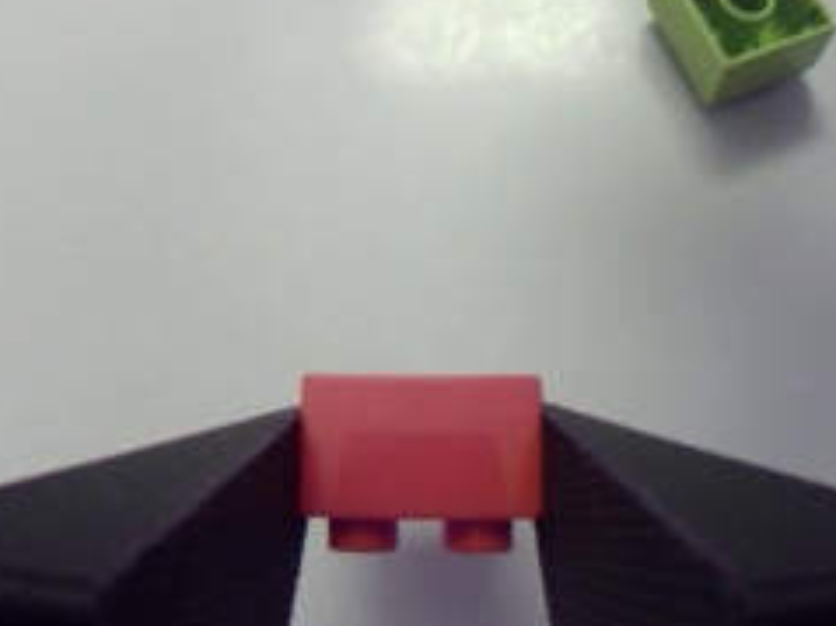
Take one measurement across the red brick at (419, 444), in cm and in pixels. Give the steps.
Actual span ≈ 2.0 cm
Edges: (419, 375), (419, 519)
Span in the image = 519 − 375 = 144 px
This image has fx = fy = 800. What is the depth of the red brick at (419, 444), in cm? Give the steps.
Distance from the camera = focal length × actual span / span in the image = 800 × 2.0 / 144 = 11.1 cm
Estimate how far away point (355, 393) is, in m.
0.107
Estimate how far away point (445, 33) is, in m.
0.188
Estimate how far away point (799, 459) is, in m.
0.146
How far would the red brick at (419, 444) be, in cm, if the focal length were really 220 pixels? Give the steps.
Distance from the camera = focal length × actual span / span in the image = 220 × 2.0 / 144 = 3.1 cm
